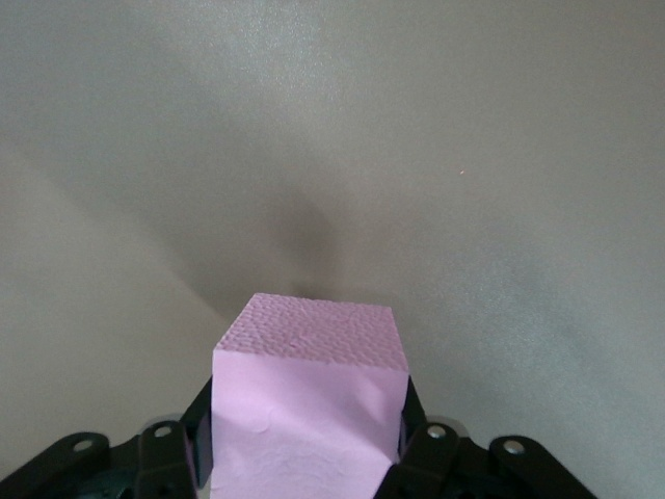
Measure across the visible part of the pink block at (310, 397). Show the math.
True size ≈ 6.0 cm
Edges: (212, 396), (403, 398)
Size in the image = √((403 − 212)² + (398 − 396)²) = 191 px
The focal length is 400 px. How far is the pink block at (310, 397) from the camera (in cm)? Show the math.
Depth = focal length × true size / size in the image = 400 × 6.0 / 191 = 12.6 cm
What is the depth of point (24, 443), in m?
0.27
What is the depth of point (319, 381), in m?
0.12
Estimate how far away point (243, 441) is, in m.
0.13
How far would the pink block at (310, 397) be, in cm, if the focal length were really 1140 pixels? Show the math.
Depth = focal length × true size / size in the image = 1140 × 6.0 / 191 = 35.8 cm
